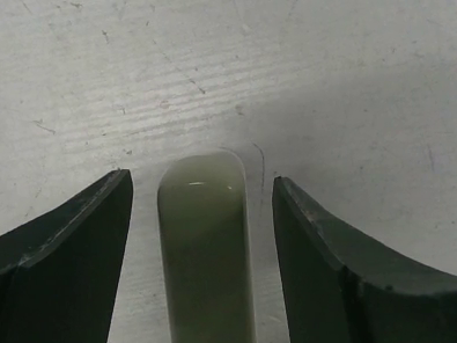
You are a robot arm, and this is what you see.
- Is the gap between the fingertips and the plain olive-grey rounded bar smaller than 1.9 centimetres?
- No.
